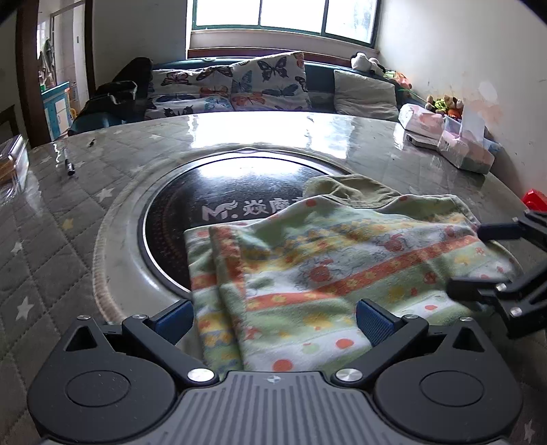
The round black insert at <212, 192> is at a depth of 0.262 m.
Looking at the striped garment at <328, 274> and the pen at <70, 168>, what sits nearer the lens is the striped garment.
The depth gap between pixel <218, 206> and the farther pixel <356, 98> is 1.503 m.
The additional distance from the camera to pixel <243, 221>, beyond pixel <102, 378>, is 0.175 m.
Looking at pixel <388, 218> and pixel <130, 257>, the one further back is pixel <388, 218>.
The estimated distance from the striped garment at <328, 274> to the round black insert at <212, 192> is 0.157 m.
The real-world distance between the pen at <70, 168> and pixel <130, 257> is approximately 0.233 m.
